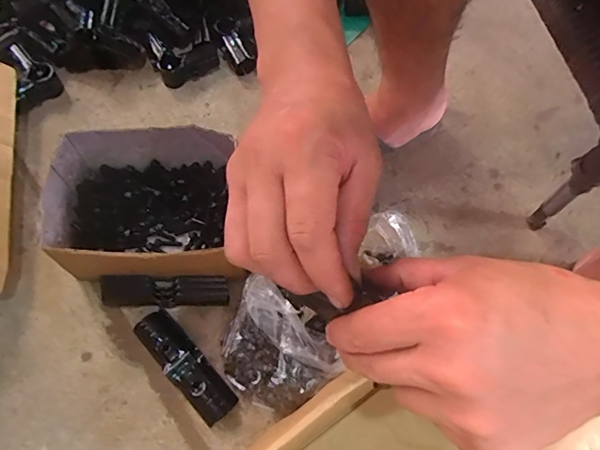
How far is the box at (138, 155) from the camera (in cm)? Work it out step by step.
Edge pixels: (41, 246), (222, 248)
Physical size ≈ 19.9 cm
Apparent size = √((222 − 41)² + (248 − 246)²) = 181 px
Focal length ≈ 440 px
Depth = focal length × physical size ÷ apparent size = 440 × 19.9 ÷ 181 = 48.4 cm
